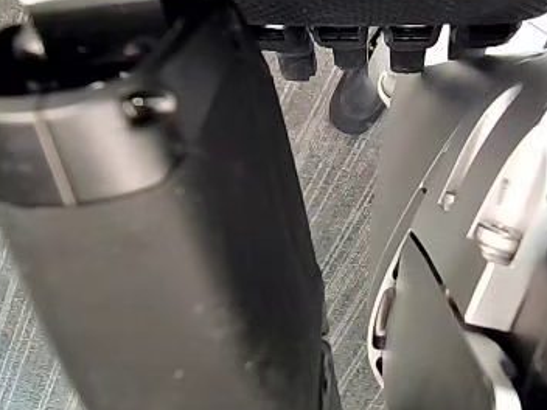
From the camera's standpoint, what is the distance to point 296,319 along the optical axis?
0.068 m

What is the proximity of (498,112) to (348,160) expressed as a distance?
48.9 centimetres

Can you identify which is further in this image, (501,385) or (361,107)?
(361,107)

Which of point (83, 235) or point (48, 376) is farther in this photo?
point (48, 376)

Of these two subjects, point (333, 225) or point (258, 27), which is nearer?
point (258, 27)

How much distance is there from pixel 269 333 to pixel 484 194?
79 millimetres

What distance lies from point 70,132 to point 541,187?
0.327 ft

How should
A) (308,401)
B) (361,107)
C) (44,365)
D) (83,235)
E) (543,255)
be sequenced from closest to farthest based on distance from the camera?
(83,235) → (308,401) → (543,255) → (361,107) → (44,365)

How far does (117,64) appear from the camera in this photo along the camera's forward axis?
5.6 cm

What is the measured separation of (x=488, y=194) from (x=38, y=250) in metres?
0.098

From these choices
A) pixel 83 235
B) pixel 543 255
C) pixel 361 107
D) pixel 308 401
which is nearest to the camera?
pixel 83 235

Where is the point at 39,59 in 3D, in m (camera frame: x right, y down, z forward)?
(-0.025, -0.016, 0.055)

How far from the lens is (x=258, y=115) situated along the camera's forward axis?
0.212 ft

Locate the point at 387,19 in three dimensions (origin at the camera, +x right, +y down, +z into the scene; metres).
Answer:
(0.021, -0.036, 0.085)

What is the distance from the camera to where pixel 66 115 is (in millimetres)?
44

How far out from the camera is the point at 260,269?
60mm

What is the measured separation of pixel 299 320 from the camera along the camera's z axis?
69 mm

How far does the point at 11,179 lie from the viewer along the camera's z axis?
0.155 feet

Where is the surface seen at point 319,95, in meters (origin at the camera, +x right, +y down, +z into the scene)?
(0.057, -0.140, 0.593)

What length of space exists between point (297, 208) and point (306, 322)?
1.7cm

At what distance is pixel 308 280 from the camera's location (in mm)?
76

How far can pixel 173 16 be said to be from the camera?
54 millimetres

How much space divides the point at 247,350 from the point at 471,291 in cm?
6.8
